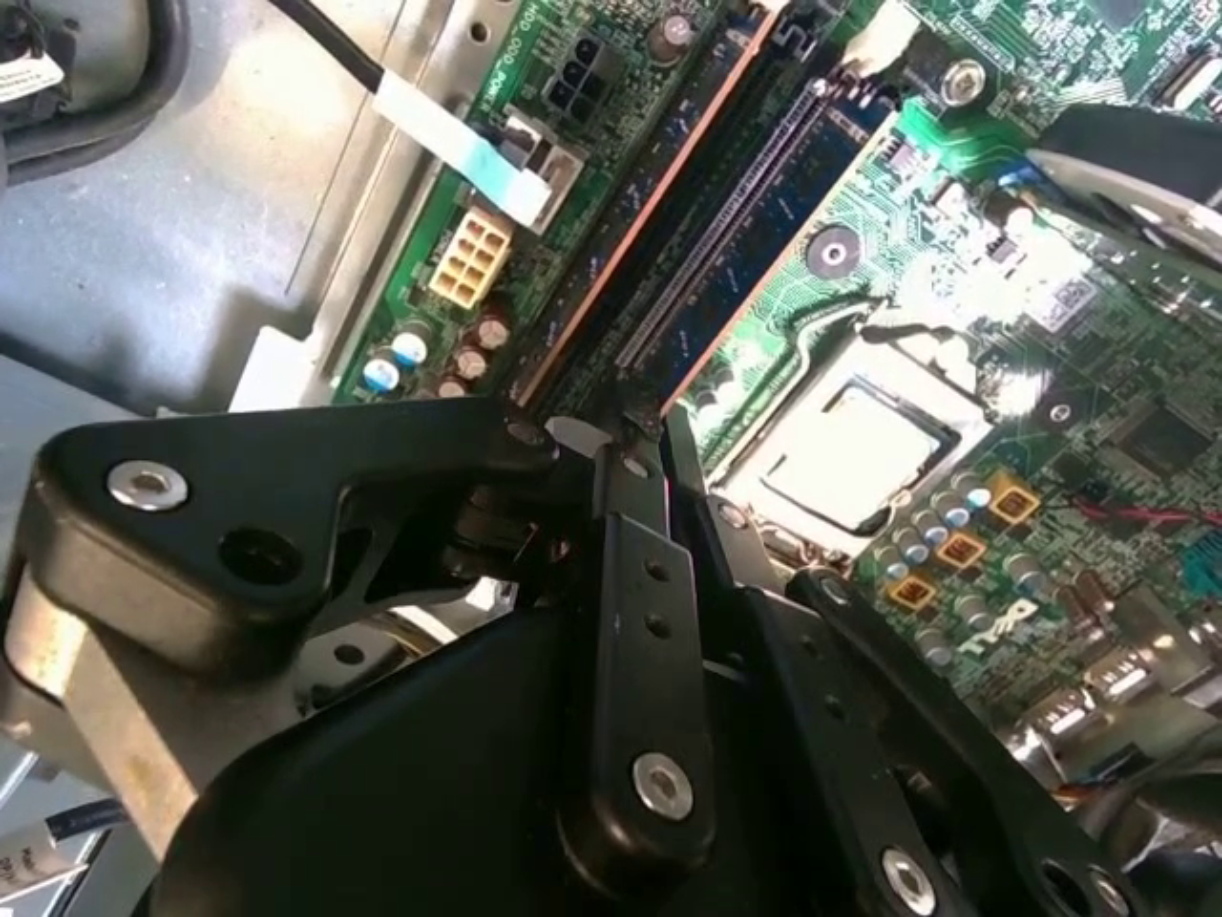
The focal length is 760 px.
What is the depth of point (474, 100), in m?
0.157
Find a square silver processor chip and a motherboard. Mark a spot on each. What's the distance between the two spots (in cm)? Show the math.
Square silver processor chip: at (875, 428), depth ≈ 18.5 cm
Motherboard: at (871, 390), depth ≈ 18.0 cm
Offset in the image plane ≈ 0.9 cm
Depth offset = 18.5 − 18.0 = 0.5 cm
Straight-line distance = √(offset in the image plane² + depth offset²) = √(0.9² + 0.5²) = 1.0 cm
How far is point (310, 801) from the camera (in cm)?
5.5
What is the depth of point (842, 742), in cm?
7.7
